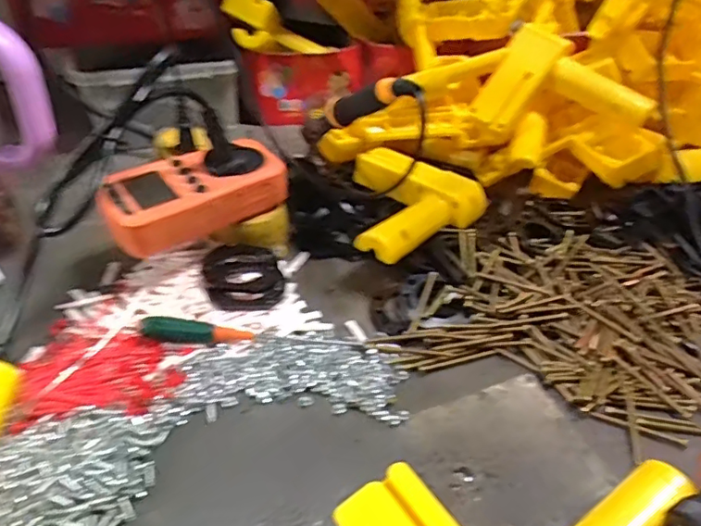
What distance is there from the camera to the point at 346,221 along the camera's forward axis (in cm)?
49.4

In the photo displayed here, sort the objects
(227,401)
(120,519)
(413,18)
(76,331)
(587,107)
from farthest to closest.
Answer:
(413,18) → (587,107) → (76,331) → (227,401) → (120,519)

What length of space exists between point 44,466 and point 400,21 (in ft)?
1.767

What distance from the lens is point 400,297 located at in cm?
41.2

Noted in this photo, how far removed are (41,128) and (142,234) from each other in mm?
105

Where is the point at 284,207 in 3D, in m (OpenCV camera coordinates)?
(-0.054, -0.045, 0.458)

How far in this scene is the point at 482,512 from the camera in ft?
0.951

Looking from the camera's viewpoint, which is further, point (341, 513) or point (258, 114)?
point (258, 114)

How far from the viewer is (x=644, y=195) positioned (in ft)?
1.649

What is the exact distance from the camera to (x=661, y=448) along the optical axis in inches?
13.06

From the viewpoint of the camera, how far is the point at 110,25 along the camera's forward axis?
1.937 feet

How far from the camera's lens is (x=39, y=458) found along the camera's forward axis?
0.305 metres

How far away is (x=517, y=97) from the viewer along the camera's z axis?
0.523m

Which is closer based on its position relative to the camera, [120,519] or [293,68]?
[120,519]

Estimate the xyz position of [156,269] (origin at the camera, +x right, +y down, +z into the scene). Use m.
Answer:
(-0.150, 0.005, 0.436)

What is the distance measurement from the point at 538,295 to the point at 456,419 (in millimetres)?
123

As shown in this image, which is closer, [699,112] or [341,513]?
[341,513]

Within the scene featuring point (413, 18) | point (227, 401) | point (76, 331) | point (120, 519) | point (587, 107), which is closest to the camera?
point (120, 519)

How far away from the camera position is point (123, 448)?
1.034 ft

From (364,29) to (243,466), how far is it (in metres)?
0.505

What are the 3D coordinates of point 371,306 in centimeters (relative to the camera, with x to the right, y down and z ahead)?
(1.6, 3.3, 41.4)

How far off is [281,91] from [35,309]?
13.83 inches

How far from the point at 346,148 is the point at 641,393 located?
0.332 meters
